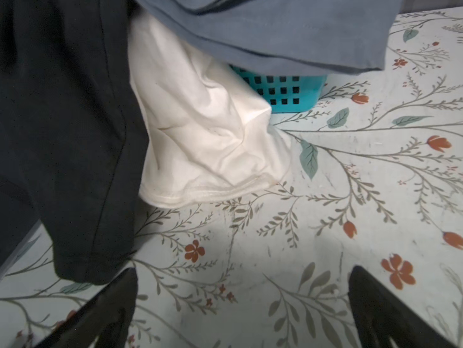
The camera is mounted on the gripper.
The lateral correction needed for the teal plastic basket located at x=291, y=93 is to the right.
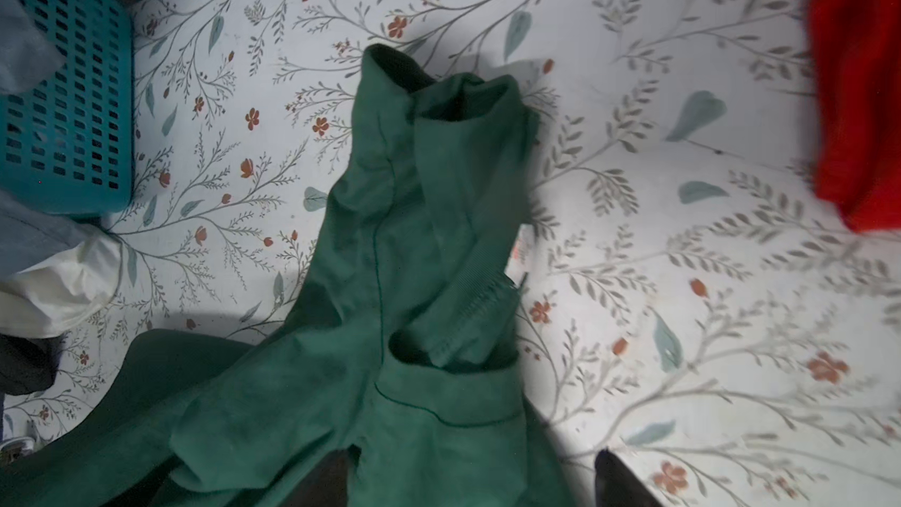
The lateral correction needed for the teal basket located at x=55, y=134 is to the left.
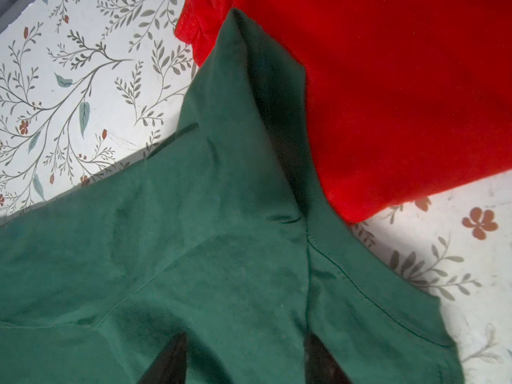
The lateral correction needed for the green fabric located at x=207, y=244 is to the left.
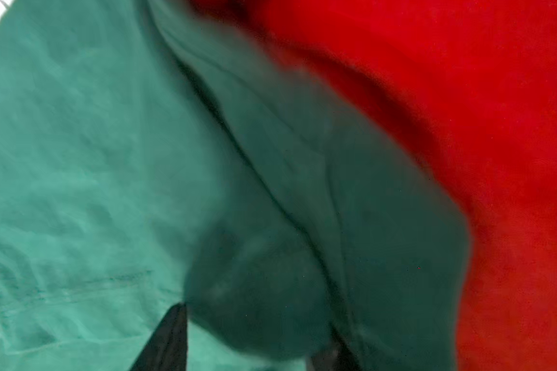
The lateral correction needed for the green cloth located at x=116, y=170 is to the left.
